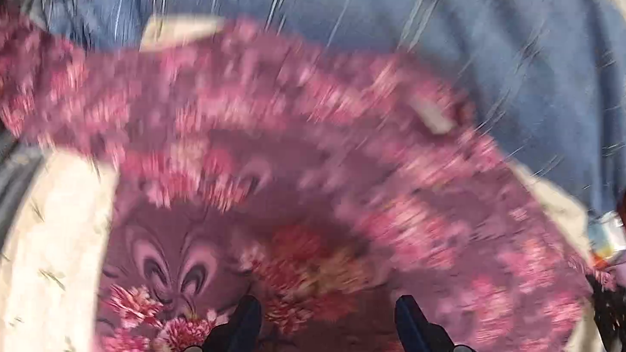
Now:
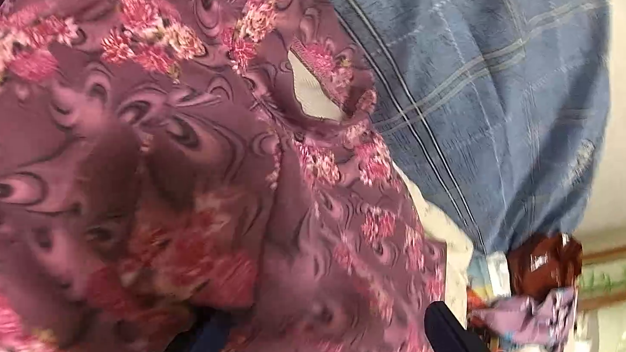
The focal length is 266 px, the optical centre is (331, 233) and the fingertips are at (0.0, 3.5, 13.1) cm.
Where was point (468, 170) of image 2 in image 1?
[552, 142]
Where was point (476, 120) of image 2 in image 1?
[539, 100]
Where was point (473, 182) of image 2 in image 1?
[559, 150]
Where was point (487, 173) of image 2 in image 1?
[566, 139]
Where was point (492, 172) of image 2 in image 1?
[570, 137]
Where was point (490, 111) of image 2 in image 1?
[547, 89]
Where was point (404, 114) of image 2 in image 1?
[493, 117]
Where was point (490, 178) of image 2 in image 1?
[570, 142]
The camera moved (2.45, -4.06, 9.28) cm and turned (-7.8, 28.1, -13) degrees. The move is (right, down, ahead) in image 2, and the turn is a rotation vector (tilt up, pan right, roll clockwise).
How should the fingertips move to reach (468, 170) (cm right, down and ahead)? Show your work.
In image 1: (552, 142)
Lens distortion: too large to triangulate
Depth by eye ~ 25.1 cm
Right of the camera ~ 14.7 cm
Down from the camera ~ -6.7 cm
From the fingertips = (right, down, depth) - fingertips = (14.7, -6.7, 25.1) - (0.0, 3.5, 13.1) = (14.7, -10.2, 12.0) cm
Between the fingers? no
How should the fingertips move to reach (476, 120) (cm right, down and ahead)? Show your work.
In image 1: (539, 100)
Lens distortion: too large to triangulate
Depth by eye ~ 19.4 cm
Right of the camera ~ 12.8 cm
Down from the camera ~ -10.0 cm
From the fingertips = (right, down, depth) - fingertips = (12.8, -10.0, 19.4) - (0.0, 3.5, 13.1) = (12.8, -13.5, 6.3) cm
Between the fingers? no
